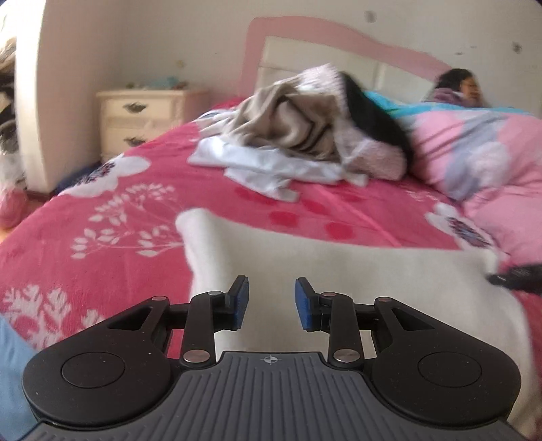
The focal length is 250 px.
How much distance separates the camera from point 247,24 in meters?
1.10

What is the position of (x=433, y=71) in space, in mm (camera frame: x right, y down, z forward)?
(924, -867, 1037)

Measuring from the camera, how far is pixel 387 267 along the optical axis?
27.1cm

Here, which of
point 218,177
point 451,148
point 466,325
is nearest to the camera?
point 466,325

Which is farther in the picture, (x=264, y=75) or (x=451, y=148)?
(x=264, y=75)

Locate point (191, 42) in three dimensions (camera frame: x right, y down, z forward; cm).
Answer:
(-48.5, -109.6, 119.3)

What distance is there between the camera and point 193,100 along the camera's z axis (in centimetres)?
111.8

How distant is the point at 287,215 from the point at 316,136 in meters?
0.26

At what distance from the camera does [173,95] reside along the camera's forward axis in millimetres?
1004

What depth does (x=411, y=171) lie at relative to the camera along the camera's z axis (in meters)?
0.68

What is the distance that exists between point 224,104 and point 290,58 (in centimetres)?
46.3

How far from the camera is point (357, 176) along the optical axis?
0.57m

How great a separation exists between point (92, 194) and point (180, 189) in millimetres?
149

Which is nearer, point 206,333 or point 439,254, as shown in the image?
point 206,333

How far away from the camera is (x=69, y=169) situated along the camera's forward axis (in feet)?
3.50

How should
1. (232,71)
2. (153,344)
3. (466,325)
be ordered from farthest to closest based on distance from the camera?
(232,71), (466,325), (153,344)

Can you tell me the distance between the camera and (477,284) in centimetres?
26.1

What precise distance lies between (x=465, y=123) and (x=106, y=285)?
791mm

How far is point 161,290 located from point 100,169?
328mm

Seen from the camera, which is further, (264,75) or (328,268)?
(264,75)

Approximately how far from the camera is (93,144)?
46.32 inches

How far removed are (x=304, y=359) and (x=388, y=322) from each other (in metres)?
0.04

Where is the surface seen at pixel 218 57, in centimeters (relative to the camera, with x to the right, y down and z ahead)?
(-31.4, -97.9, 124.0)
